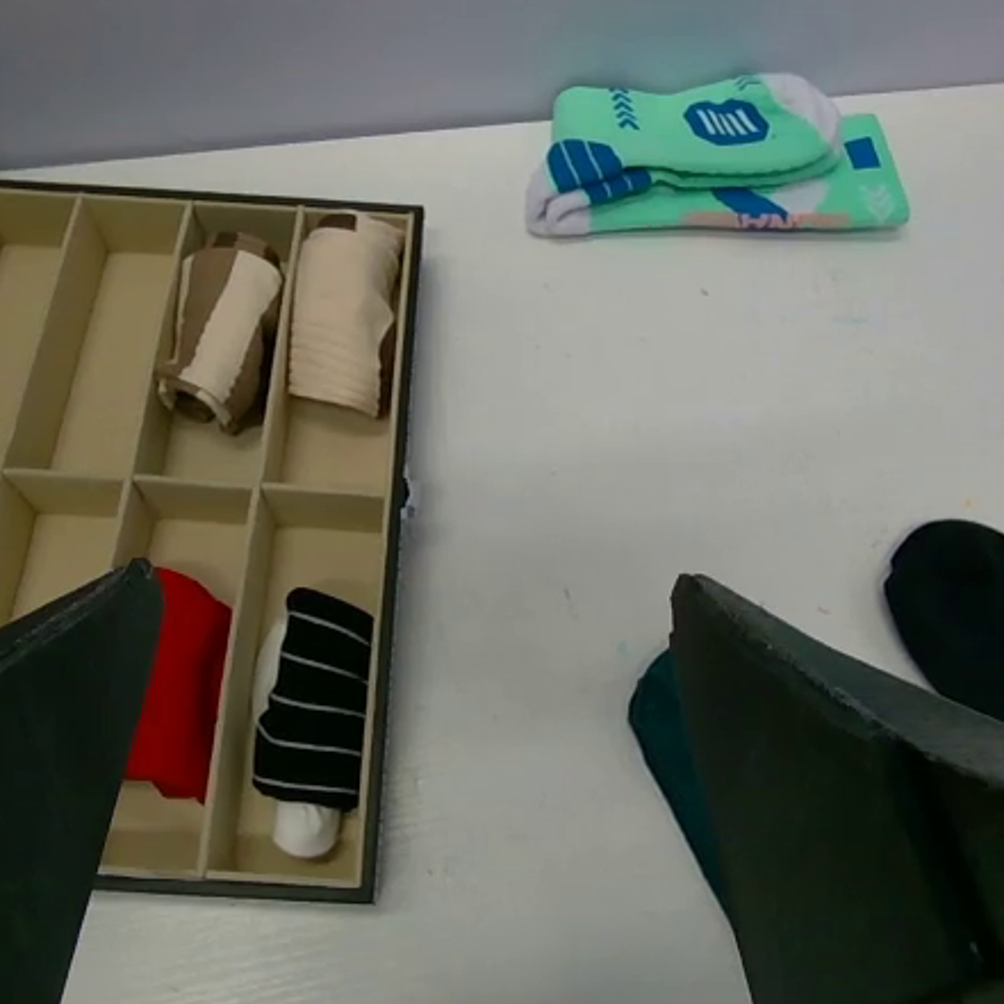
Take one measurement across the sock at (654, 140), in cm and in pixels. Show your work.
Actual span ≈ 18.0 cm
Endpoints: (545, 163), (833, 104)
Apparent span = √((833 − 545)² + (163 − 104)²) = 294 px
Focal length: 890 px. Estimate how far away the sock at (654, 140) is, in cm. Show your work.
Depth = focal length × actual span ÷ apparent span = 890 × 18.0 ÷ 294 = 54.5 cm
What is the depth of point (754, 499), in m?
0.461
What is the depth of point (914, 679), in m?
0.423
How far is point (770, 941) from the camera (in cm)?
10.3
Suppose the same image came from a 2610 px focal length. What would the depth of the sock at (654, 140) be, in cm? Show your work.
Depth = focal length × actual span ÷ apparent span = 2610 × 18.0 ÷ 294 = 159.8 cm
